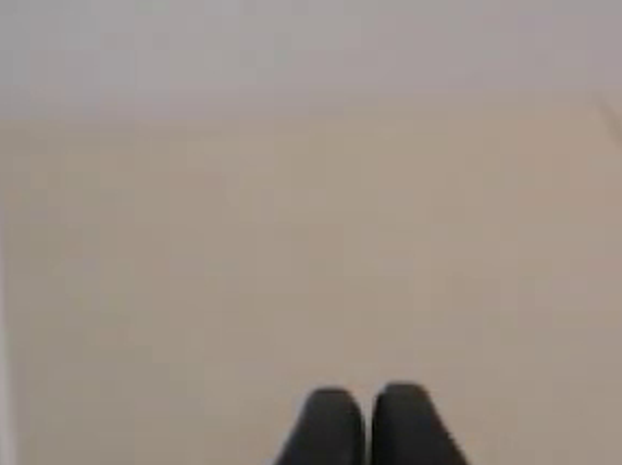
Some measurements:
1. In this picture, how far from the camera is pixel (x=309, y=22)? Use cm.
approximately 56.4 cm
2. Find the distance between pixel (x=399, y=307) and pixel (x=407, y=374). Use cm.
approximately 4.0 cm
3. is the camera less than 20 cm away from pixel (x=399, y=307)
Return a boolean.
false
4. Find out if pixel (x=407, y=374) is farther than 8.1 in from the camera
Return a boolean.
true
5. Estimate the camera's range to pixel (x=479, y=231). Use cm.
approximately 56.5 cm
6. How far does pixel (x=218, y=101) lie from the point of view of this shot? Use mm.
approximately 601 mm
